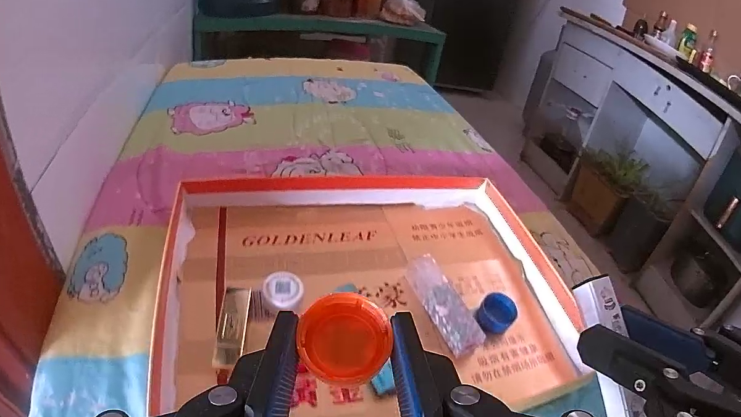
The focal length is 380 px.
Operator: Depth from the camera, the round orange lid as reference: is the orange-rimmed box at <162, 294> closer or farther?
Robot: farther
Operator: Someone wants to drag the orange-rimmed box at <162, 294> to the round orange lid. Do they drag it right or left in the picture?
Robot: right
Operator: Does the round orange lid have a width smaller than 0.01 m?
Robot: nope
